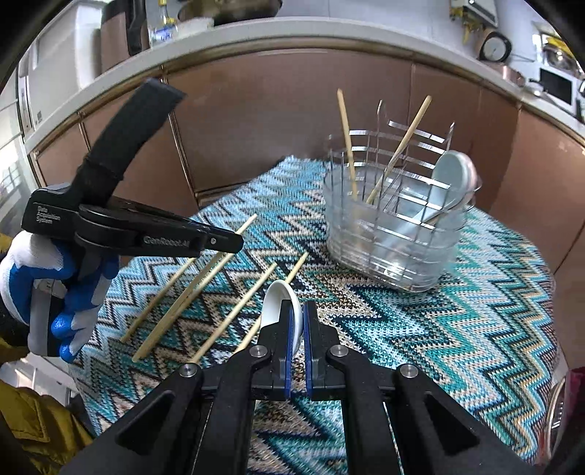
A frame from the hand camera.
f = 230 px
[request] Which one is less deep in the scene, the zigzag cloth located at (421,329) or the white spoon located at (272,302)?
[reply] the white spoon
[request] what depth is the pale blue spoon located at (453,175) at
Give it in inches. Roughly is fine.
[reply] 6 in
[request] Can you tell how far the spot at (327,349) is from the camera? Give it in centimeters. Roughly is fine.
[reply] 8 cm
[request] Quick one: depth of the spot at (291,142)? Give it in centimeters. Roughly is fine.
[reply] 48 cm
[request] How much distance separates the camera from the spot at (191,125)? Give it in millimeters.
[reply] 398 mm
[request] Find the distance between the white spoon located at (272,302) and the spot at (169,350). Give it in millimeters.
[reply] 138 mm
